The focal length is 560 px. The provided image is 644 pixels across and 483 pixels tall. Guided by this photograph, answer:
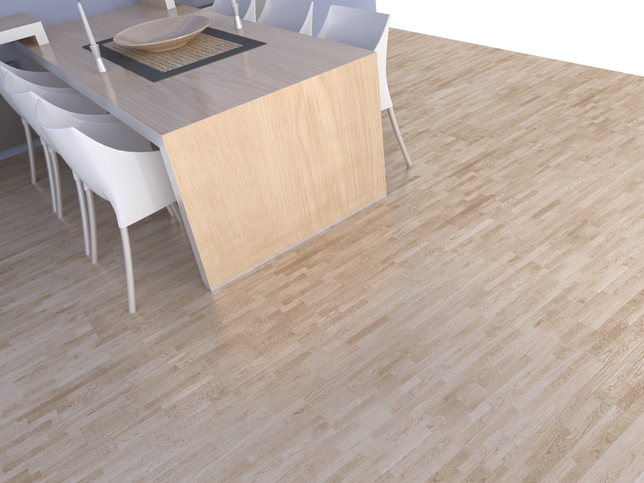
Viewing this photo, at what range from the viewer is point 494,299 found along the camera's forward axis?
2.09m

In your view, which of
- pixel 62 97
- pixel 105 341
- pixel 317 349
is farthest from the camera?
pixel 62 97

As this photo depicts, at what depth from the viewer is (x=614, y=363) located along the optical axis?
1788 millimetres

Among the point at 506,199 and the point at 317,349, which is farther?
the point at 506,199

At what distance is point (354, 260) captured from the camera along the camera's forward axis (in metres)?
2.40

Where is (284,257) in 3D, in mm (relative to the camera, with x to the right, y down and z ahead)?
(-166, 71, 2475)

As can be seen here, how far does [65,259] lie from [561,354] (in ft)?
7.28

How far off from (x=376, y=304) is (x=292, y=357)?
0.40 metres

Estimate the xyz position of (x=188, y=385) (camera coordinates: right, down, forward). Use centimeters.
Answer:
(-46, 50, 194)

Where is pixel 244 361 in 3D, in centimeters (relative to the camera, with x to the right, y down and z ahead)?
(-28, 43, 200)

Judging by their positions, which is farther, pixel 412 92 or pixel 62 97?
pixel 412 92

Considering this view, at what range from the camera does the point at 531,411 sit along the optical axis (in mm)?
1683

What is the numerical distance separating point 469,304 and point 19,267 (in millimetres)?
2093

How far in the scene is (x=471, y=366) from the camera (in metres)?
1.85

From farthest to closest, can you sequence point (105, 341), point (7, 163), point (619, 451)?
point (7, 163), point (105, 341), point (619, 451)

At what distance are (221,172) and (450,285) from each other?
39.0 inches

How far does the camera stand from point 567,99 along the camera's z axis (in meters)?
3.43

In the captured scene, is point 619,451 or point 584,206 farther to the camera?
point 584,206

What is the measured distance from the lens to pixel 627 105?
3.25 metres

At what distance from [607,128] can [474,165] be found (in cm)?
81

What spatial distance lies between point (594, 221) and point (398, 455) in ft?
4.66

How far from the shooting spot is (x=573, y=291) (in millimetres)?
2074

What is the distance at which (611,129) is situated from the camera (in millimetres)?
3049
